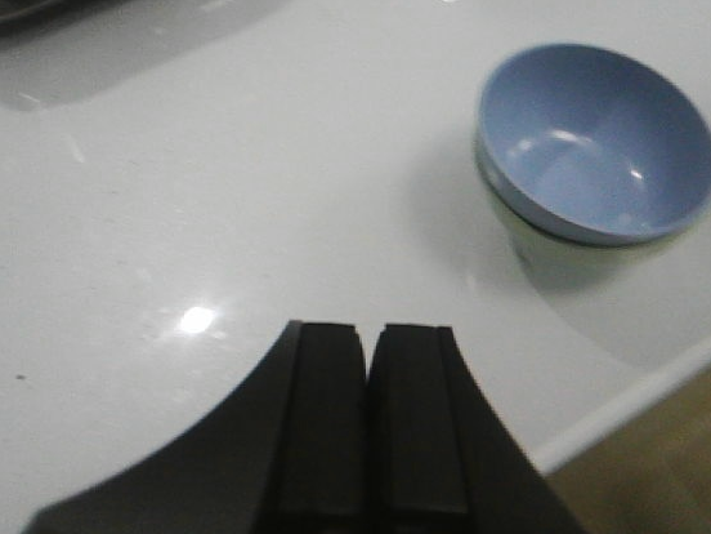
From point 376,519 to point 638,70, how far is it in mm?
373

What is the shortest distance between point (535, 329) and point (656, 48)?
256 millimetres

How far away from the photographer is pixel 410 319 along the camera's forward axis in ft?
1.24

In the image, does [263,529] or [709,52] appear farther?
[709,52]

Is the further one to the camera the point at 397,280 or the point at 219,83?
the point at 219,83

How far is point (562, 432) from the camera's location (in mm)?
337

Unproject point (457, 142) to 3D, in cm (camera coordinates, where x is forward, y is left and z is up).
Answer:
(44.0, -7.2, 8.8)

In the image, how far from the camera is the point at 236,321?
15.31 inches

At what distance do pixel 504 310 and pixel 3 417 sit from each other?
0.29m

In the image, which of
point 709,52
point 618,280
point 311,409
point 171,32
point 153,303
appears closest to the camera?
point 311,409

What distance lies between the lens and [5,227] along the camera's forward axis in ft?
1.46

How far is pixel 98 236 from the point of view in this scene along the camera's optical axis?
0.43 meters

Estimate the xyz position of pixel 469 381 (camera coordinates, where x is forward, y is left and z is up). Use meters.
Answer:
(0.098, -0.018, -0.017)

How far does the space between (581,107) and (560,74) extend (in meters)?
0.03

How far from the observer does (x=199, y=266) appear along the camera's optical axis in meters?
0.41

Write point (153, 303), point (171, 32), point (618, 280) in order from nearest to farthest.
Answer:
point (618, 280) < point (153, 303) < point (171, 32)

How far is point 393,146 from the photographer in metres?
0.44

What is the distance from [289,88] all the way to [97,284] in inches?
7.87

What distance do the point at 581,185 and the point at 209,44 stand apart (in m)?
0.32

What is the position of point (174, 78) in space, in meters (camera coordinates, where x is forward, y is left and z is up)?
(0.501, 0.144, 0.151)

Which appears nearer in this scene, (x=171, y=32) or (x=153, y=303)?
(x=153, y=303)

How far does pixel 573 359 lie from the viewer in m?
0.35

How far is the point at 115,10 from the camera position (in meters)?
0.55
